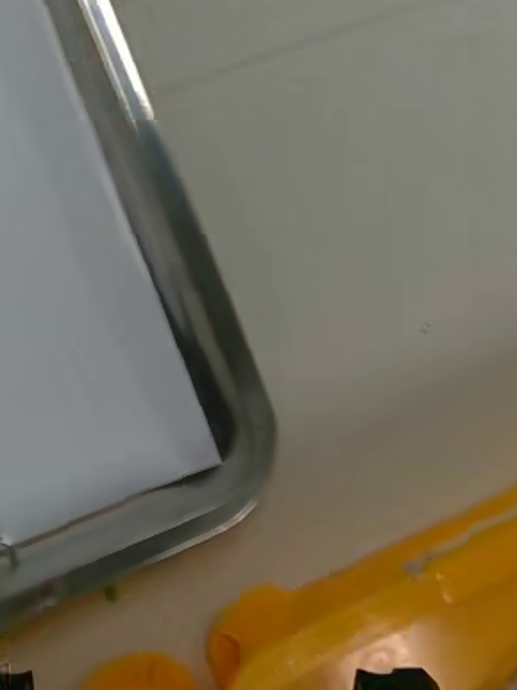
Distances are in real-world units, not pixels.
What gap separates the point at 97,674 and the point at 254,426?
13.0cm

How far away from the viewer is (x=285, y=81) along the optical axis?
0.316 meters

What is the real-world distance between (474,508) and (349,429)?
74mm

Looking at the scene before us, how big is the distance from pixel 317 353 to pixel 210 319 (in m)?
0.061

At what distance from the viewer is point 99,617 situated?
0.986 ft

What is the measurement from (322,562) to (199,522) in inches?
2.94

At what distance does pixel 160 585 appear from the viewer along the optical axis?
1.007 ft

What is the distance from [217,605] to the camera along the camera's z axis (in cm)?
31.4

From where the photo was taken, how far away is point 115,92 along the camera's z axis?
0.293 meters

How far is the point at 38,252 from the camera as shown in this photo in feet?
0.950

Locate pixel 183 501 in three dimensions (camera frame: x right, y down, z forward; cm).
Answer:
(-3.1, 6.5, 29.1)

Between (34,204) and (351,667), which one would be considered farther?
(351,667)

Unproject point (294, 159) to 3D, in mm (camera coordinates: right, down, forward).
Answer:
(16, -83, 318)

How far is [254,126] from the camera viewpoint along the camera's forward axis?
0.313 m

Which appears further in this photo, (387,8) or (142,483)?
(387,8)

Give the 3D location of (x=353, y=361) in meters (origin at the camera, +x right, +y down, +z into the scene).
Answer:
(0.043, 0.008, 0.327)

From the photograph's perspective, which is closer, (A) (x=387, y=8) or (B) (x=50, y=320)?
(B) (x=50, y=320)

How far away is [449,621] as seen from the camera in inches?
13.35

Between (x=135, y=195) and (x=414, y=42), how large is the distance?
0.149 m

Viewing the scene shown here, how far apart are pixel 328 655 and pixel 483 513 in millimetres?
120

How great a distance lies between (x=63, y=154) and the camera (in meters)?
0.292
